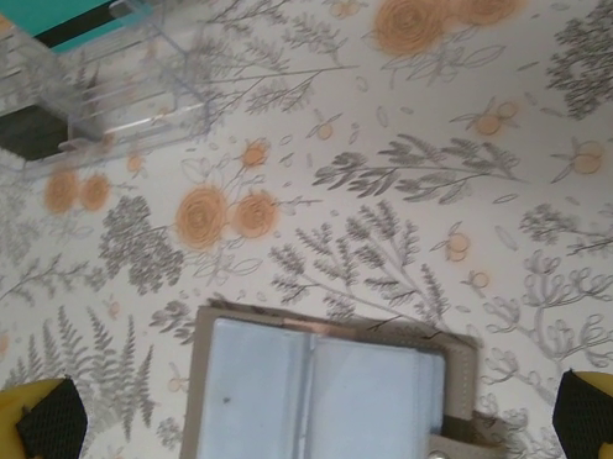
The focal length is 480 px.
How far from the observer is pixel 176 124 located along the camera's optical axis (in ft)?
1.091

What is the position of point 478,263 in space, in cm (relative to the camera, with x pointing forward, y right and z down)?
(22.6, 8.1, 1.6)

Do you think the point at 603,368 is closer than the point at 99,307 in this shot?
Yes

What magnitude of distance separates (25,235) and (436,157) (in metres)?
0.334

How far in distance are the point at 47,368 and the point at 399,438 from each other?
0.270 m

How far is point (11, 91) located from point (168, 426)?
337 mm

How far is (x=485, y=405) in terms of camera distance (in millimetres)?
216

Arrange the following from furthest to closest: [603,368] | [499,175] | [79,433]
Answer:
1. [499,175]
2. [603,368]
3. [79,433]

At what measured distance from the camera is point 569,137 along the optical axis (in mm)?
216

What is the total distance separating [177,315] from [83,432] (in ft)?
0.701

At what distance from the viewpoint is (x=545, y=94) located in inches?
8.78

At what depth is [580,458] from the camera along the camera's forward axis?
87 mm

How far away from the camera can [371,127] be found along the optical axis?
0.864ft

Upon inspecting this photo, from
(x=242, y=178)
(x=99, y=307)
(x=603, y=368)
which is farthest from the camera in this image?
(x=99, y=307)

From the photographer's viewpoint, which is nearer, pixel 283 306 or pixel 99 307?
pixel 283 306

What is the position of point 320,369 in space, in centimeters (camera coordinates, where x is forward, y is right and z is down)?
(24.3, 0.7, 7.0)

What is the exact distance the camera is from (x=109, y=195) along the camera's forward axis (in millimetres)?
354

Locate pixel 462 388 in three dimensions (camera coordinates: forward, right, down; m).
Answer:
(0.216, 0.070, 0.071)

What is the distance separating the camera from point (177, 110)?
1.095 feet

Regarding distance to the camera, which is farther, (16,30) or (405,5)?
(16,30)

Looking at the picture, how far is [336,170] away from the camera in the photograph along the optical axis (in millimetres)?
269

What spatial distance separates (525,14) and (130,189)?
0.890ft

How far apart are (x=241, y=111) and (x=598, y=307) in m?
0.224
